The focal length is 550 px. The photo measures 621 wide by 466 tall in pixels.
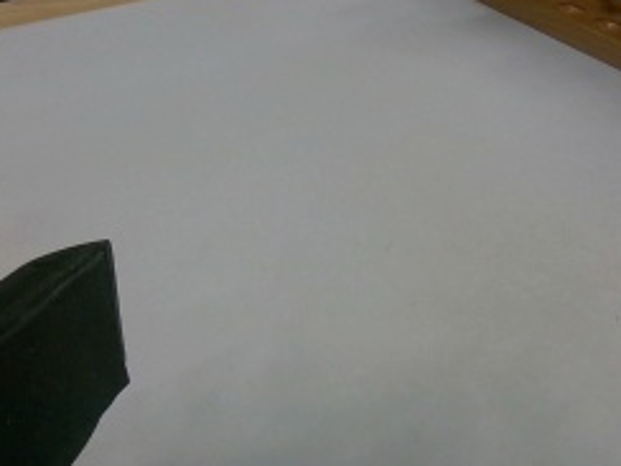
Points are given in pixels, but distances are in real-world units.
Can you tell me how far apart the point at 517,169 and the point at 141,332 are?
0.610 feet

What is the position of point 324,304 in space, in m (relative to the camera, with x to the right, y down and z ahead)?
(0.005, 0.026, 0.202)

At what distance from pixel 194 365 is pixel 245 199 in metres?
0.084

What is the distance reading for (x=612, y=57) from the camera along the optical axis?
0.341 m

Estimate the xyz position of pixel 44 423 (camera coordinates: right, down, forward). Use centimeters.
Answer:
(-3.3, 2.4, 7.0)

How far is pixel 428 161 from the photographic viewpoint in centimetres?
26.6

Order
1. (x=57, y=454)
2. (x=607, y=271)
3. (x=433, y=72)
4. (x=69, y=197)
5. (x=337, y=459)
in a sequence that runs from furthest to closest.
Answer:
(x=433, y=72)
(x=69, y=197)
(x=607, y=271)
(x=337, y=459)
(x=57, y=454)

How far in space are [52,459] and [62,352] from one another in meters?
0.014

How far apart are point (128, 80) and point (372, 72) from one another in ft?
0.459

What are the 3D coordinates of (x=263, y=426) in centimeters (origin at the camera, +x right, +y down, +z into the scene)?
(-1.4, 5.9, 16.8)

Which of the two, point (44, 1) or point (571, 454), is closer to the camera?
point (571, 454)

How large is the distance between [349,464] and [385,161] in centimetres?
14.9

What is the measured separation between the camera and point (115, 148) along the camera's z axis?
0.268 meters

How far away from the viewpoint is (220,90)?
0.310 meters

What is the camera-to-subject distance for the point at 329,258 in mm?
218

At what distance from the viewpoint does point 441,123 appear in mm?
290

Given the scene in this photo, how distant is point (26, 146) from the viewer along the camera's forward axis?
26.7 centimetres

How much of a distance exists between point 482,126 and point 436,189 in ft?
0.209

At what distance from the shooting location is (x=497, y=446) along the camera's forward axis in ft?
0.536

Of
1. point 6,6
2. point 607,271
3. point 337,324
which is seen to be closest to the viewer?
point 337,324

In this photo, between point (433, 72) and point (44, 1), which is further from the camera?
point (44, 1)

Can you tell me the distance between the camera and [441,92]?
313 mm

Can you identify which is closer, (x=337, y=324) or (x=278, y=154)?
(x=337, y=324)
